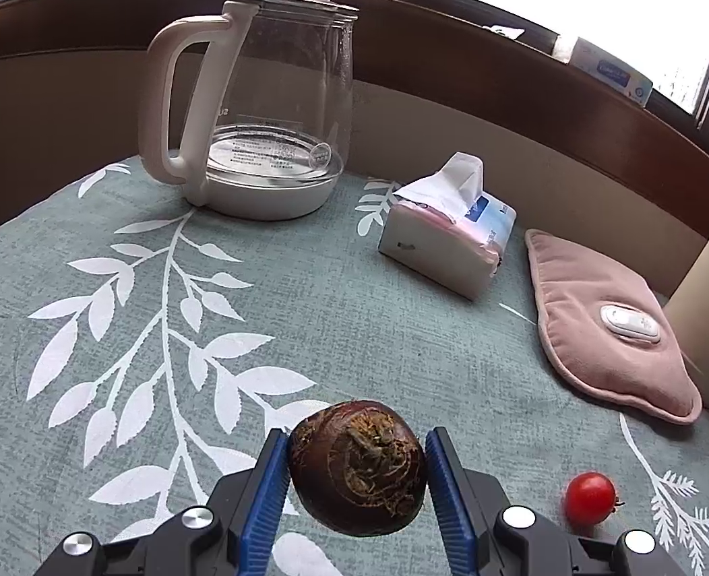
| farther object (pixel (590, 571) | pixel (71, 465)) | Pixel (71, 465). |
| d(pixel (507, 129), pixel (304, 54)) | 29.1 cm. |
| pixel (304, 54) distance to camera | 29.1 cm. |
